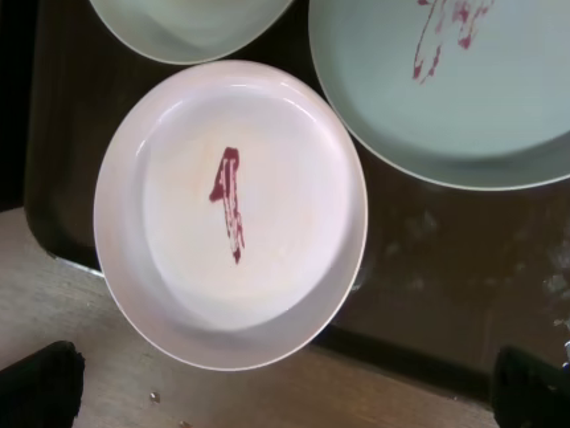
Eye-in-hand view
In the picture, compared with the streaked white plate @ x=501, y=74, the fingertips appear lower.
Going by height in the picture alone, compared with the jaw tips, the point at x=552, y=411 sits lower.
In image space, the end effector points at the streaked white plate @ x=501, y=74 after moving up.
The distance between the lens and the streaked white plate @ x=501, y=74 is 0.226 metres.
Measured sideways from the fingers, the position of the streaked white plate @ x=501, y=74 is 0.114 metres to the right.
